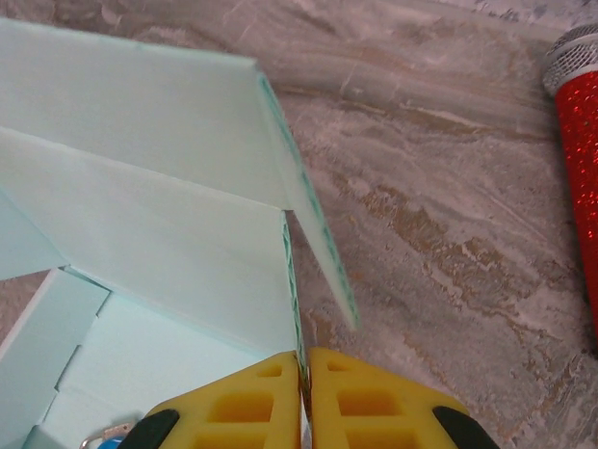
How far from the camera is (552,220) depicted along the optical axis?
24.9cm

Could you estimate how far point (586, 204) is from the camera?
0.228 m

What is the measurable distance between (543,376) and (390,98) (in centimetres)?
21.6

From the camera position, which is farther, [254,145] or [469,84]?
[469,84]

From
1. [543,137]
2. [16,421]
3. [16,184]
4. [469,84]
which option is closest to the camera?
[16,184]

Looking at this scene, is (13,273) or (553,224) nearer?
(13,273)

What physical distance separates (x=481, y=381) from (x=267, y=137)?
0.674 feet

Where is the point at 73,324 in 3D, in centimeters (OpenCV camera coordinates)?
(-13.0, 5.8, 21.6)

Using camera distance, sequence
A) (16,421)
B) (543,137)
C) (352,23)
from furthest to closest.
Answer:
(352,23) → (543,137) → (16,421)

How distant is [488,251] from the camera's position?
0.242m

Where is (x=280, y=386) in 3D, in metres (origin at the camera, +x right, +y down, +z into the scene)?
(-0.004, 0.031, 0.072)

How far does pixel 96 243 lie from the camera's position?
0.161 m

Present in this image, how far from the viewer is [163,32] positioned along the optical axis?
34.1cm

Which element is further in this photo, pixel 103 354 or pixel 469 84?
pixel 469 84

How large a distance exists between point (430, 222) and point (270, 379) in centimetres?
20.4

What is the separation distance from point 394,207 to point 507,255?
78 millimetres

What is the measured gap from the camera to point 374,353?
0.723 ft

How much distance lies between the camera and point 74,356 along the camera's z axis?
0.220 m

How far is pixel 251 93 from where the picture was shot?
0.221ft

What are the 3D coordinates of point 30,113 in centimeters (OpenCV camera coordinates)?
(-7.3, -3.0, 10.2)

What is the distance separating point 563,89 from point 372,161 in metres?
0.141

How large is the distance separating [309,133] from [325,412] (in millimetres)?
246

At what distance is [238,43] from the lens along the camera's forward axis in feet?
1.083
